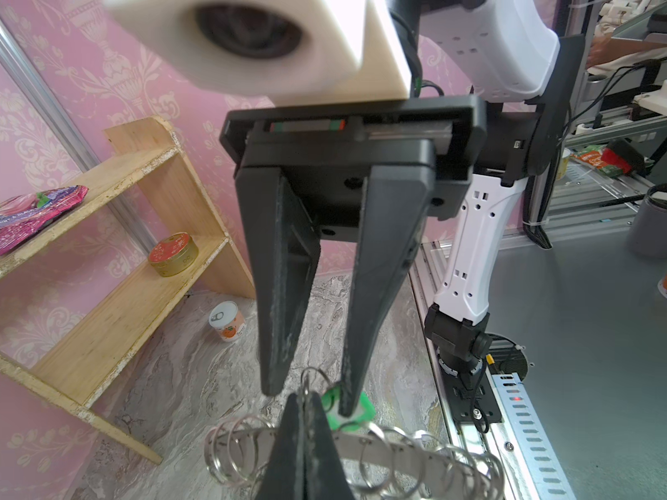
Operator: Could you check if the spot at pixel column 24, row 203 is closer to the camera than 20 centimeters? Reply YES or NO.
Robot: NO
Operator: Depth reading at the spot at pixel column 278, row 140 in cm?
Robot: 10.4 centimeters
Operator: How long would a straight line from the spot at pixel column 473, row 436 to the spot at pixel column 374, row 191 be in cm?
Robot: 50.7 centimeters
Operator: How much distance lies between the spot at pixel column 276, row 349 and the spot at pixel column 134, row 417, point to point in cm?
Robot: 72.6 centimeters
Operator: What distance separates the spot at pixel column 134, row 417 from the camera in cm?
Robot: 59.2 centimeters
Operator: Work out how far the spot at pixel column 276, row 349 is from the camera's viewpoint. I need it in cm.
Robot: 10.0 centimeters
